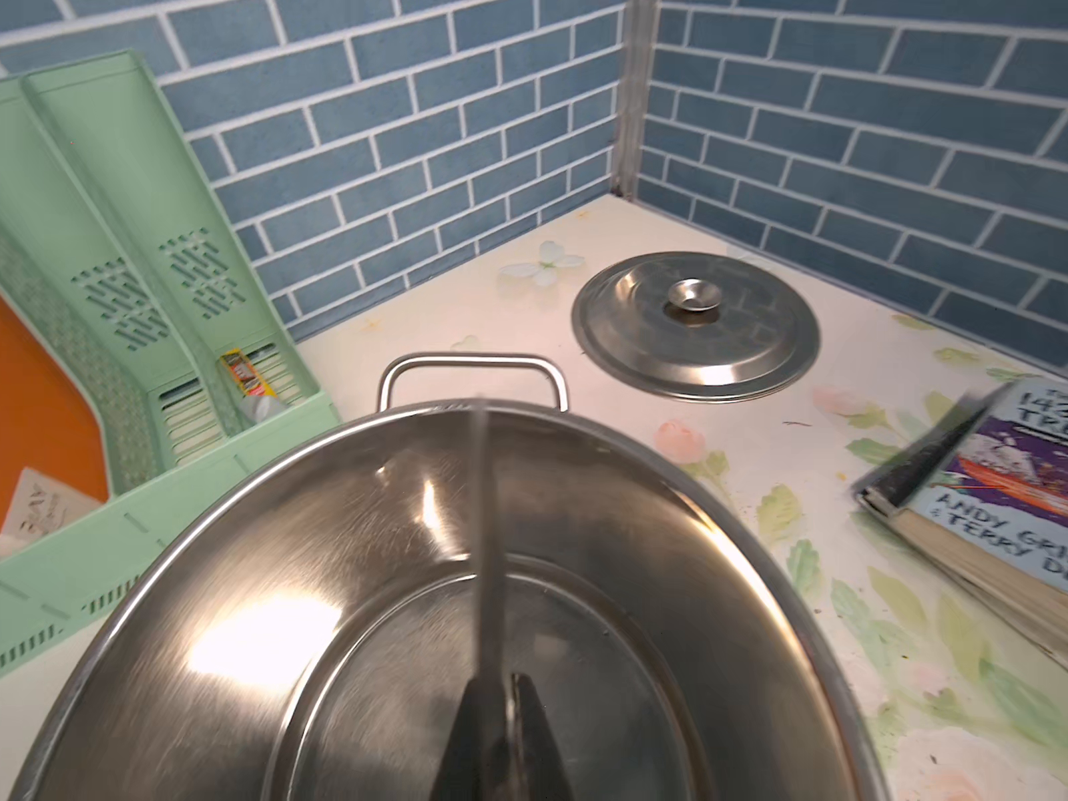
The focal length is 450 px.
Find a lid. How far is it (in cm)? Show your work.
Position in the image: (689, 324)
Opposite edges: (572, 315), (819, 337)
Apparent span = √((819 − 572)² + (337 − 315)²) = 248 px
Real span ≈ 26.0 cm
Distance = focal length × real span ÷ apparent span = 450 × 26.0 ÷ 248 = 47.2 cm
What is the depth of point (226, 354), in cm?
53.3
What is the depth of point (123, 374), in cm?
48.1
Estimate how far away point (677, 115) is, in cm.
64.0
